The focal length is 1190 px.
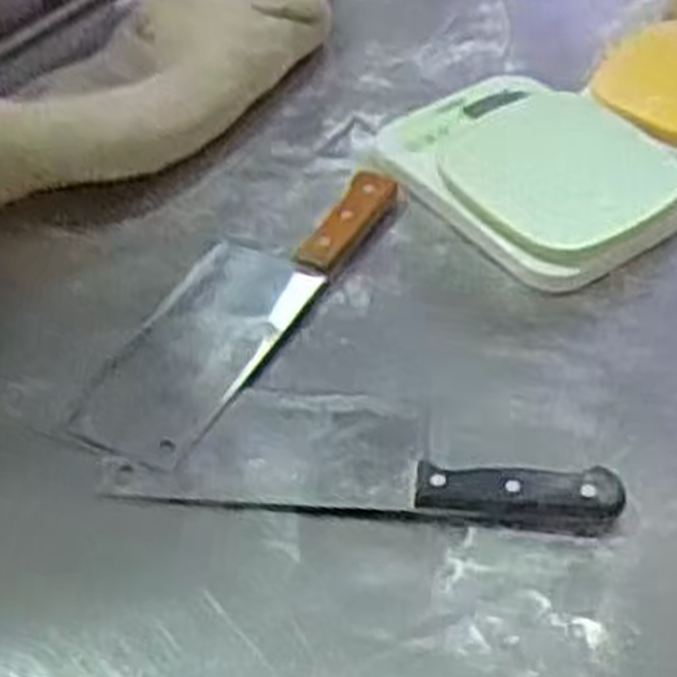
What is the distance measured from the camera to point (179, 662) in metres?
0.58

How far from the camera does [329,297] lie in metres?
0.76

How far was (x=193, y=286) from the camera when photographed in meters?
0.76

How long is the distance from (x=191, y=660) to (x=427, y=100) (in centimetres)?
50.6

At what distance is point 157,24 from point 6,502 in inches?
17.52

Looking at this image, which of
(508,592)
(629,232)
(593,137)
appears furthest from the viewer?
(593,137)

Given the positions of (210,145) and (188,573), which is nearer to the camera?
(188,573)

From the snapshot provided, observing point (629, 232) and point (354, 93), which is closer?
point (629, 232)

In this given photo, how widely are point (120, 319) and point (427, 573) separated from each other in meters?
0.28

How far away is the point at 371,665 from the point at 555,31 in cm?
59.2

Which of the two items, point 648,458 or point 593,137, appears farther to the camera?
point 593,137

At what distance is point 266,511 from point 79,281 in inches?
9.07

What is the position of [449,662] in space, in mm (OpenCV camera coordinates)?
(54, 159, 574)

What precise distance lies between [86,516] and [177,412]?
8.0 cm

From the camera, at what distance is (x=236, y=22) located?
922 mm

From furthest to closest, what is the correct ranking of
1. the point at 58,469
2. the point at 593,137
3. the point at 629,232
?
the point at 593,137 → the point at 629,232 → the point at 58,469

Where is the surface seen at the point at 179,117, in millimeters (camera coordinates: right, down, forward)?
(-107, -148, 818)

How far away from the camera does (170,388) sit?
700 millimetres

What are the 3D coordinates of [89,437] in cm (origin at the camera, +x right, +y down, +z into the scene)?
(-14.0, 5.6, 67.4)

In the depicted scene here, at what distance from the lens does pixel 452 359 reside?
71.6 cm

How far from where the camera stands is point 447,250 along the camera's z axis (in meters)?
0.79

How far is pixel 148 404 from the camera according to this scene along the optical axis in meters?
0.69

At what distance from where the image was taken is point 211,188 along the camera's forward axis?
0.83m
